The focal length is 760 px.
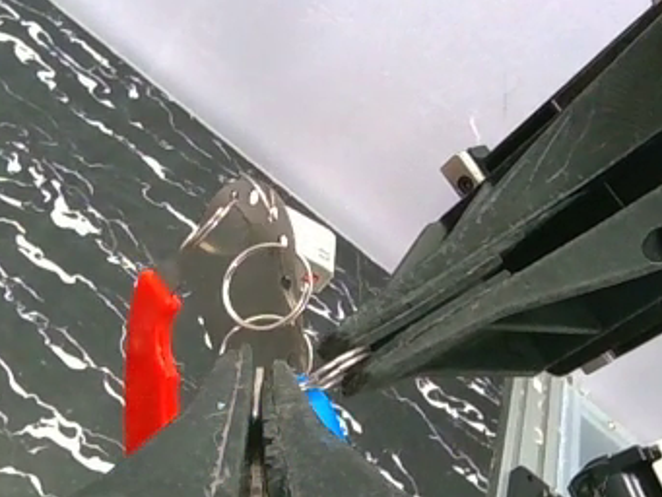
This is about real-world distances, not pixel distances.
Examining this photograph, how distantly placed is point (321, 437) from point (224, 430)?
0.013 m

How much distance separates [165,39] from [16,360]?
44.1 cm

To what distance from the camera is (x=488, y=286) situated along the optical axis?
7.29 inches

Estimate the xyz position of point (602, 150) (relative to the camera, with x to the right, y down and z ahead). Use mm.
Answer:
(64, -23, 187)

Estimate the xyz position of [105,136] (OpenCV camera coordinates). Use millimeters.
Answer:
(-201, -99, 668)

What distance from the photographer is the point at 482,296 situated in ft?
0.602

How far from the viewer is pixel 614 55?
7.74 inches

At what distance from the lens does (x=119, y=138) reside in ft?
2.222

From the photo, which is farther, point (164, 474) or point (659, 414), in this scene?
point (659, 414)

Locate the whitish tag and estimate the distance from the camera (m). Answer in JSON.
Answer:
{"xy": [315, 247], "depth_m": 0.686}

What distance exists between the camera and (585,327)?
0.695ft

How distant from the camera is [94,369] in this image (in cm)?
49.7

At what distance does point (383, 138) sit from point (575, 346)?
57.9cm

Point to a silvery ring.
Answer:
[263, 282]

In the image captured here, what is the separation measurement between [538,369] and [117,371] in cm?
35.2

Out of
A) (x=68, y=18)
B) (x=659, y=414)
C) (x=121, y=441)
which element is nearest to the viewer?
(x=121, y=441)

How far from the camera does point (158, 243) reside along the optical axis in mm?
618

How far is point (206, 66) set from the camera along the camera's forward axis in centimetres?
80.0
